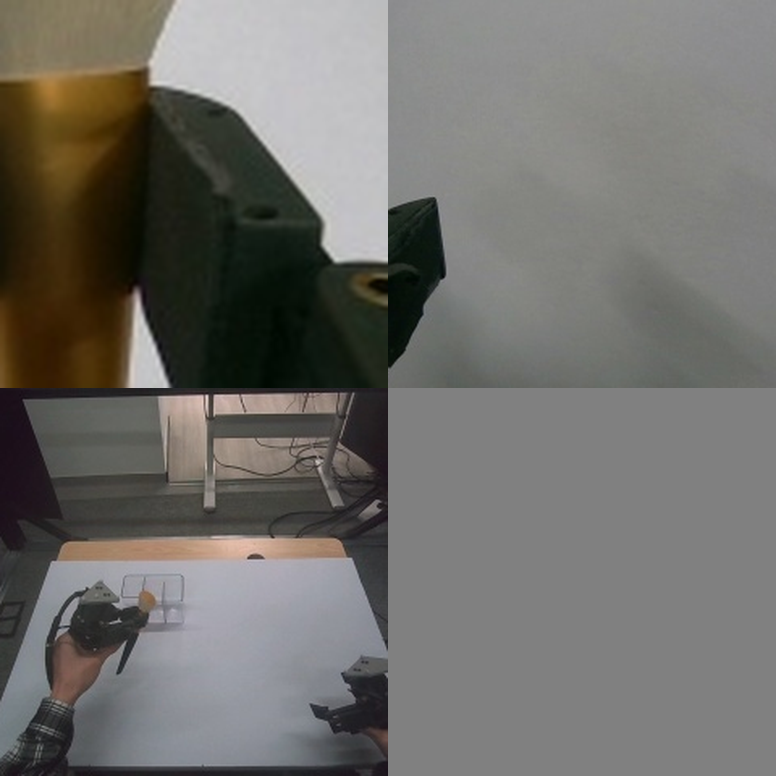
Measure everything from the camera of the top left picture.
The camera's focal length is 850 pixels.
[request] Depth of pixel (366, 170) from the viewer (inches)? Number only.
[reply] 12.7
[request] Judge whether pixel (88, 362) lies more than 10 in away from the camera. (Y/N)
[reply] N
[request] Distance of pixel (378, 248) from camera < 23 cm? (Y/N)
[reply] N
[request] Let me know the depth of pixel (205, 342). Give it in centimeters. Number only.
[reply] 8.9
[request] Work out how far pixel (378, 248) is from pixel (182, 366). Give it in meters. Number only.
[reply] 0.218
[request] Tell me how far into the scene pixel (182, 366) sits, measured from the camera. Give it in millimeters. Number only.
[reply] 96
